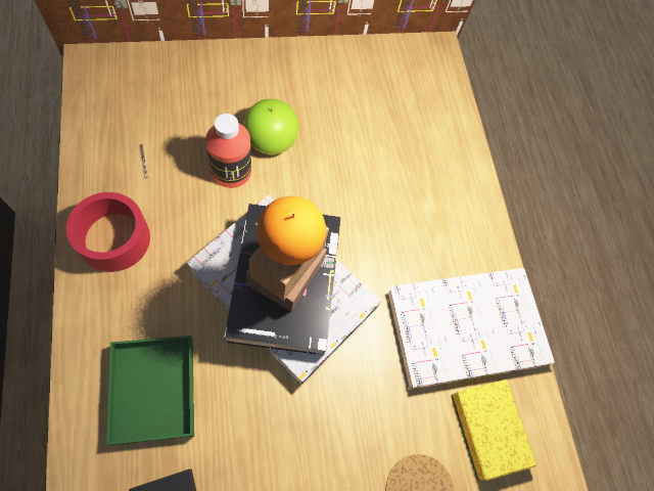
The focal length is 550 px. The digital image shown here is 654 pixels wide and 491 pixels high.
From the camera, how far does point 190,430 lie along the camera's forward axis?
65.1 cm

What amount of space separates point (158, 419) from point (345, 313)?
0.871 feet

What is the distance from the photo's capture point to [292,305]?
647 millimetres

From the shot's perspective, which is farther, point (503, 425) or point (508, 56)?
point (508, 56)

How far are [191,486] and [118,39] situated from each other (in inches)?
26.59

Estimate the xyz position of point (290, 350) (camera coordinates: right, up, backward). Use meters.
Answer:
(-0.046, -0.132, -0.686)

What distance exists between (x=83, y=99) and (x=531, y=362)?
751mm

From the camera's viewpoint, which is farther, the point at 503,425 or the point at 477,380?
the point at 477,380

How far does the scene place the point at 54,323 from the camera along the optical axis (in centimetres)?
69.9

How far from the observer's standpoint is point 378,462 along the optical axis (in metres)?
0.68

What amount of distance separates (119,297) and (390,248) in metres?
0.38

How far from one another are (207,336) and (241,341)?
2.58 inches

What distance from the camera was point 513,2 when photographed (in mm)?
1844

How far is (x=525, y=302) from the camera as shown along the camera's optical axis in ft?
2.47

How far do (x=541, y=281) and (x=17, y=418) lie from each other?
131.2 cm

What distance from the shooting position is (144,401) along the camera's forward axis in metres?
0.67

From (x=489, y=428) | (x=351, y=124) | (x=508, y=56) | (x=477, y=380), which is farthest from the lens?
(x=508, y=56)

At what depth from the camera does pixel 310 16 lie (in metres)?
0.88

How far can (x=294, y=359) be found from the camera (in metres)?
0.68

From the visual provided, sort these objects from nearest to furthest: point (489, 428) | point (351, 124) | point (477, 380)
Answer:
point (489, 428), point (477, 380), point (351, 124)

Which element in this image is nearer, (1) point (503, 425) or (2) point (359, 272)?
(1) point (503, 425)

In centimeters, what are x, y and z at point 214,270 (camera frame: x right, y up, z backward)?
(-14.8, -3.3, -71.5)

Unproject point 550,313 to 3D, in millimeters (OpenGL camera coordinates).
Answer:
(586, -178, -1431)
